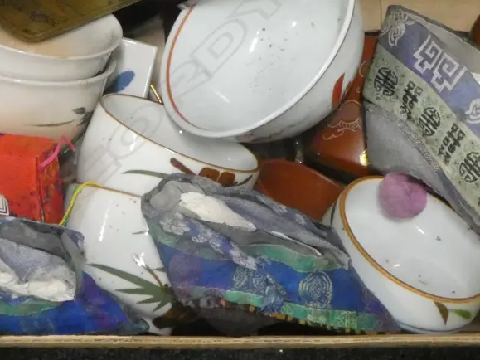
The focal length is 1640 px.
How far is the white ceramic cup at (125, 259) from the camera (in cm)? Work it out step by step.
Edge pixels: (104, 188), (153, 333)
True size ≈ 7.6 cm
Size in pixels = √((153 − 104)² + (333 − 188)²) = 153 px
Depth = focal length × true size / size in pixels = 1640 × 7.6 / 153 = 81.5 cm
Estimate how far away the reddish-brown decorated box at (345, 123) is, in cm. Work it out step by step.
Edge pixels: (366, 34), (358, 178)
True size ≈ 7.5 cm
Size in pixels = √((366 − 358)² + (178 − 34)²) = 144 px
Depth = focal length × true size / size in pixels = 1640 × 7.5 / 144 = 85.4 cm
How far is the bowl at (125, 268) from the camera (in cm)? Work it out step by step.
Edge pixels: (99, 186), (149, 332)
True size ≈ 7.6 cm
Size in pixels = √((149 − 99)² + (332 − 186)²) = 154 px
Depth = focal length × true size / size in pixels = 1640 × 7.6 / 154 = 80.9 cm
